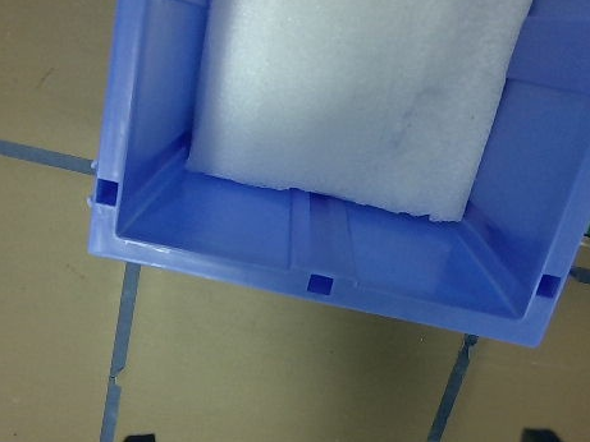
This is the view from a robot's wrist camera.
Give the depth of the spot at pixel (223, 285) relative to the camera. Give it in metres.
0.395 metres
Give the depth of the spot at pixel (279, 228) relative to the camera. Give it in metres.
0.292 metres
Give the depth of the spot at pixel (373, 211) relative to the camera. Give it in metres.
0.345 metres
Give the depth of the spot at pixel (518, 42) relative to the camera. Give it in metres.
0.314 metres
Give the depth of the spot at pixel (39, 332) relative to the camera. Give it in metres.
0.406 metres
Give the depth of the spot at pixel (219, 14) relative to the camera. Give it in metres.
0.313 metres
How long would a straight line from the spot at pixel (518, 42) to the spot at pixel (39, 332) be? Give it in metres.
0.352 metres
